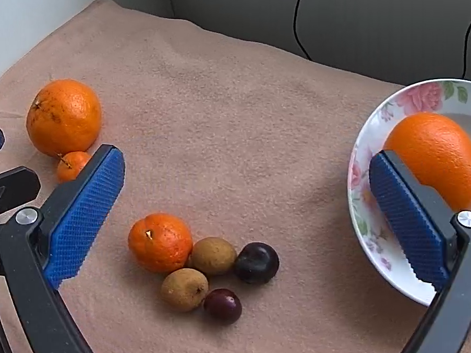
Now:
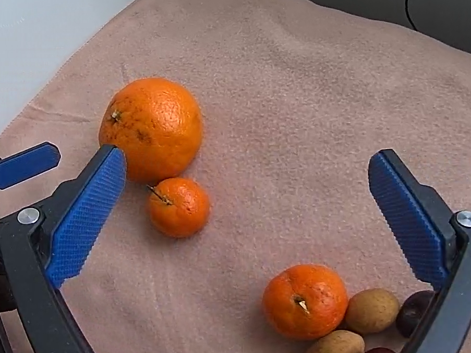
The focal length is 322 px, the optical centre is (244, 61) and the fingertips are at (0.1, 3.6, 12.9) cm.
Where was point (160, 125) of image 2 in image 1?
[67, 110]
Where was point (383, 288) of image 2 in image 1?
[223, 238]
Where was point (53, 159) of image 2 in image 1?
out of view
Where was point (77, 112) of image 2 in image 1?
[13, 111]
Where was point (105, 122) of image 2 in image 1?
[31, 109]
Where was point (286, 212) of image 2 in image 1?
[155, 180]
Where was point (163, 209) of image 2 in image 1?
[66, 171]
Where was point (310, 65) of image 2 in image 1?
[186, 75]
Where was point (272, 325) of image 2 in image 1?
[135, 260]
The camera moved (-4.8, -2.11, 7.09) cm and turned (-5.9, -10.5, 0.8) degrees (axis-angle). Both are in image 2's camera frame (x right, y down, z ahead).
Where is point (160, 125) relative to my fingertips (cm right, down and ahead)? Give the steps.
In image 1: (67, 110)
Lens distortion: too large to triangulate
Depth by eye ≈ 18.1 cm
Right of the camera ≈ -4.9 cm
Down from the camera ≈ 3.8 cm
Offset = (right, down, depth) − fingertips = (-4.9, 3.8, 18.1) − (0.1, 3.6, 12.9) = (-5.0, 0.2, 5.2) cm
Between the fingers? no
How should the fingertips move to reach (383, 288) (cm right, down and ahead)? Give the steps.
In image 1: (223, 238)
Lens distortion: too large to triangulate
Depth by eye ≈ 12.5 cm
Right of the camera ≈ 7.3 cm
Down from the camera ≈ 11.8 cm
Offset = (right, down, depth) − fingertips = (7.3, 11.8, 12.5) − (0.1, 3.6, 12.9) = (7.2, 8.2, -0.4) cm
Between the fingers? no
